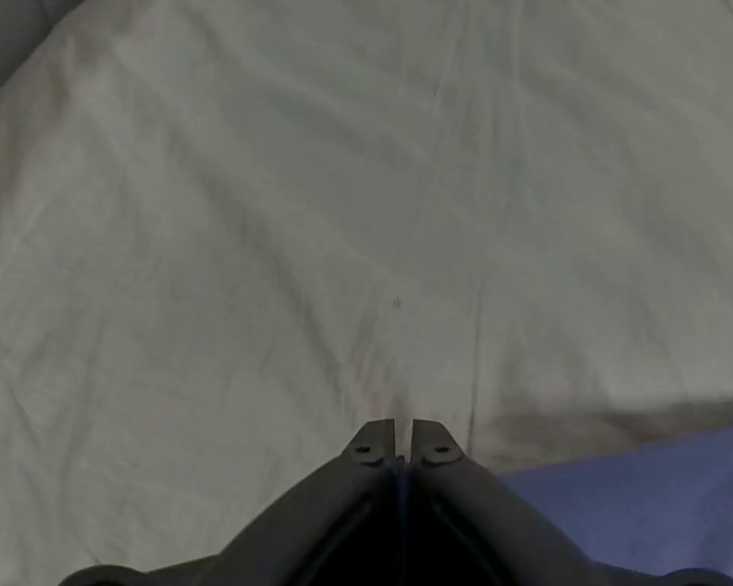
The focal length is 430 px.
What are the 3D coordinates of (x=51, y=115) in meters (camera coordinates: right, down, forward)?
(-0.282, -0.143, 0.292)

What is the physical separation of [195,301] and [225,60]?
0.676 feet

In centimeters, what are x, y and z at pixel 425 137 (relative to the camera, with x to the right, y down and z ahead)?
(3.4, -8.9, 23.5)

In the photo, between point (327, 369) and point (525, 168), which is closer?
point (327, 369)

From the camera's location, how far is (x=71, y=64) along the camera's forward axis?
13.11 inches

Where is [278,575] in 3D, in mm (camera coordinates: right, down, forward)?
(-14, 43, 57)

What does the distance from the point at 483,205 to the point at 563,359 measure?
0.088m

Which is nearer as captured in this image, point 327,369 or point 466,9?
point 327,369

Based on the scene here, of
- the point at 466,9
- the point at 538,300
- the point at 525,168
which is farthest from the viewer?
the point at 466,9

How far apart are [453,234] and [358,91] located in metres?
0.125

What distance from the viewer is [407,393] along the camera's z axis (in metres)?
0.176

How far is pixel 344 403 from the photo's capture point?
17.6 centimetres

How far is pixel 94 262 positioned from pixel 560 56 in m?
0.345

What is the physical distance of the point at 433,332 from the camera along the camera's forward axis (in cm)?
18.6

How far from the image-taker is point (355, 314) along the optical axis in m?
0.193

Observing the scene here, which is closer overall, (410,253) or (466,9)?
(410,253)

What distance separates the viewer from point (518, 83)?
0.253 meters

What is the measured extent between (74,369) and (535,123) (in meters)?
0.297

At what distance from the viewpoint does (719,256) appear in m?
0.185

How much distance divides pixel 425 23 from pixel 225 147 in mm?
190

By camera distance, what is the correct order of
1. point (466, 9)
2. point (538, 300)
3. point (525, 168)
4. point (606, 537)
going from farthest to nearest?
point (466, 9) → point (525, 168) → point (538, 300) → point (606, 537)

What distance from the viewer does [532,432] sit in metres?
0.163

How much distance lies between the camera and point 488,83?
0.255 meters
